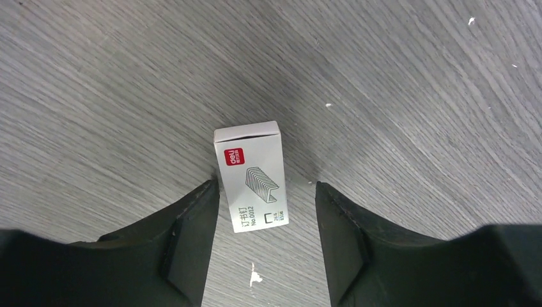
The picture puts the point at [36, 75] at a depth of 12 centimeters.
The distance between the camera and the point at [308, 185] comes out to 16 centimeters.
The distance of the point at [504, 50] from the point at [308, 185] is about 12 centimeters.
The distance between the lens and the point at [270, 125] is 13 centimeters.
The point at [358, 163] has a depth from the camera of 15 centimeters.
Looking at the point at [504, 50] and the point at [228, 274], the one further back is the point at [228, 274].
From the lens, the point at [418, 71] is about 13 centimeters away.
